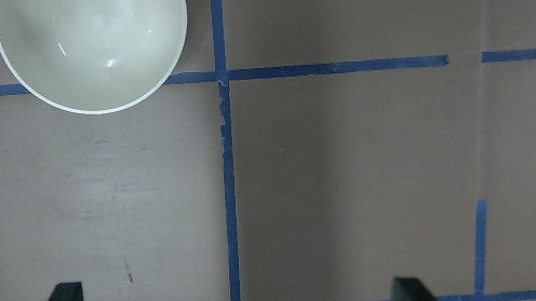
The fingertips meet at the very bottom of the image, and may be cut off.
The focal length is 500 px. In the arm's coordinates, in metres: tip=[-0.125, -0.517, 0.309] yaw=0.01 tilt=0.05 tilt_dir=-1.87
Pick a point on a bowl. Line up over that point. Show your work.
Bowl: pixel (90, 12)
Where the gripper would land: (213, 120)
Error right in the image ≈ -0.113 m
Error up in the image ≈ 0.102 m
Image right, in the arm's axes = (cos(yaw), sin(yaw)) = (cos(0.01), sin(0.01)) = (1.000, 0.010)
Image up, in the arm's axes = (-sin(yaw), cos(yaw)) = (-0.010, 1.000)
Move = error right × image right + error up × image up = -0.113 × (1.000, 0.010) + 0.102 × (-0.010, 1.000) = (-0.114, 0.101) m
Target = tip + move = (-0.125, -0.517) + (-0.114, 0.101) = (-0.239, -0.416) m
Distance to move = √((-0.114)² + 0.101²) = 0.152 m
Already lined up (within 0.02 m)? 0.152 ≥ 0.02, so no
